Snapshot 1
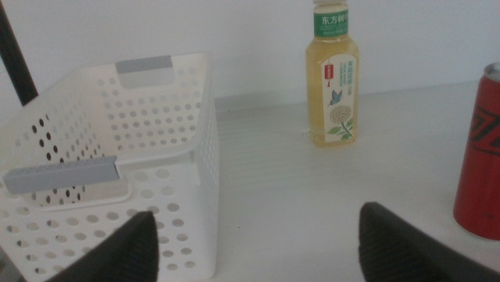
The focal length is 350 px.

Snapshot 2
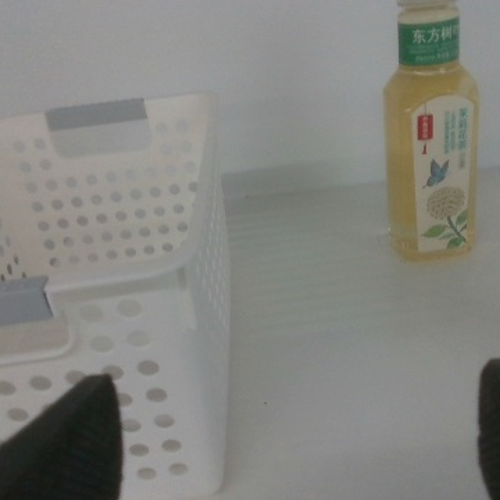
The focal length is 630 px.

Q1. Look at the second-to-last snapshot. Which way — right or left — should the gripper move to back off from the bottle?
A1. left

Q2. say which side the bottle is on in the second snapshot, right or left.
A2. right

